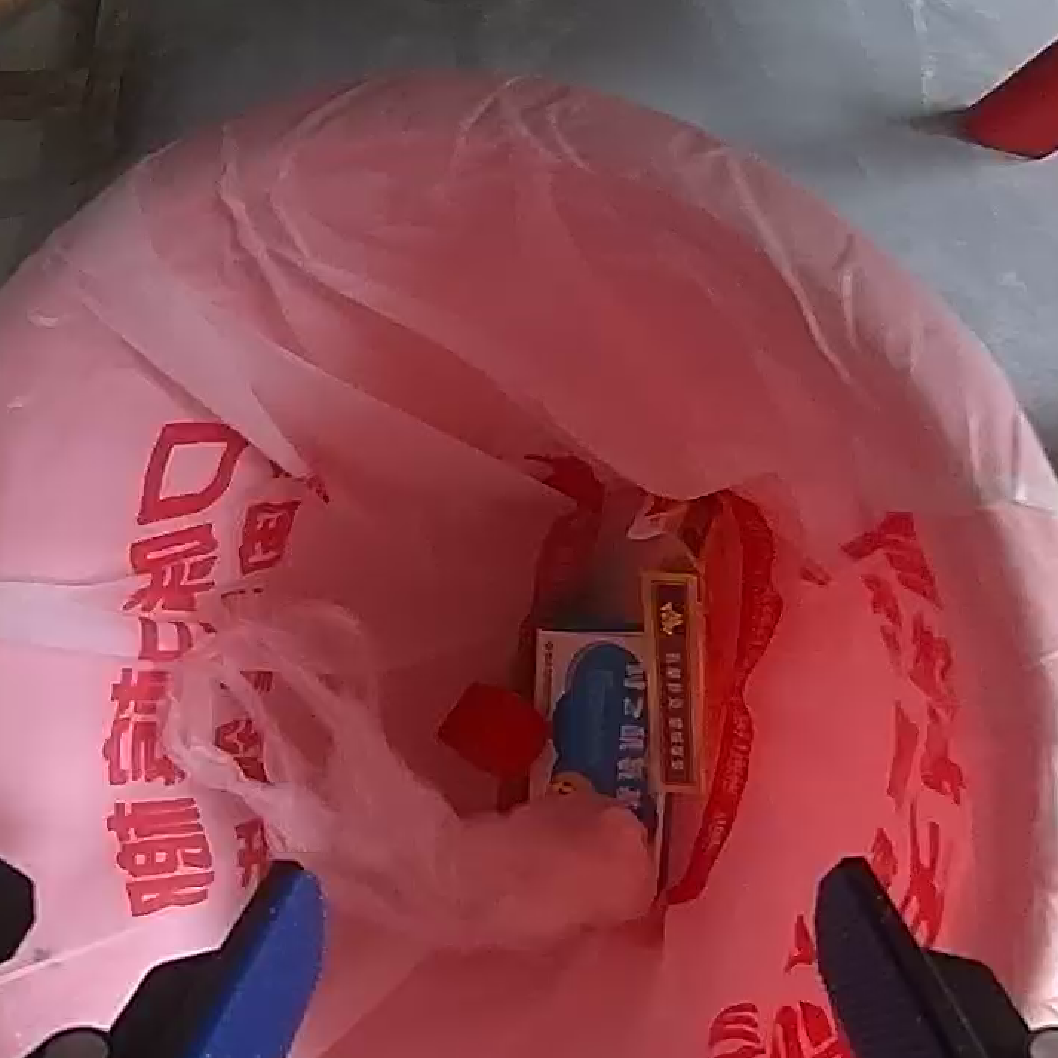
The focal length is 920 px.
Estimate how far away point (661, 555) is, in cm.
31.6
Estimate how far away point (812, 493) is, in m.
0.172
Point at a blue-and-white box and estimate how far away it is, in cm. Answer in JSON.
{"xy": [601, 718], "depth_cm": 37.9}
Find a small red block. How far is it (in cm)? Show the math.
Position in the image: (485, 729)
Edges: (456, 703), (538, 756)
Size in the image = √((538 - 456)² + (756 - 703)²) = 98 px
True size ≈ 4.1 cm
Distance = focal length × true size / size in the image = 920 × 4.1 / 98 = 38.5 cm
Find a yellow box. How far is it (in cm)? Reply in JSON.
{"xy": [675, 681], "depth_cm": 32.0}
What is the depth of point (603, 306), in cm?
17.4
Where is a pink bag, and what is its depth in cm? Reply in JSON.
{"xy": [431, 236], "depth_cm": 16.4}
